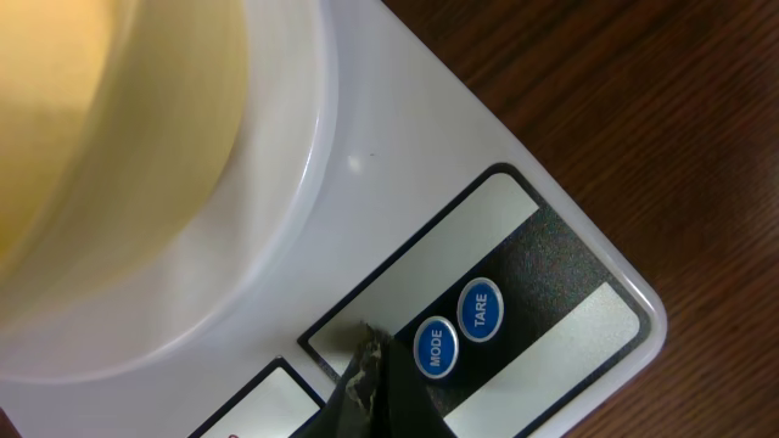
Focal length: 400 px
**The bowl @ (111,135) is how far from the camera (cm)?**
Approximately 8.9 centimetres

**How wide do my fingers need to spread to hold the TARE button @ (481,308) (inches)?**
Approximately 0.4 inches

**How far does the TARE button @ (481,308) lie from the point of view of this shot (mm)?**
Approximately 96 millimetres

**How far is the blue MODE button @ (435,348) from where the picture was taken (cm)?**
Approximately 9.7 centimetres

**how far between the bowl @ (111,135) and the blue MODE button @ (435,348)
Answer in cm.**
Approximately 9.0 centimetres

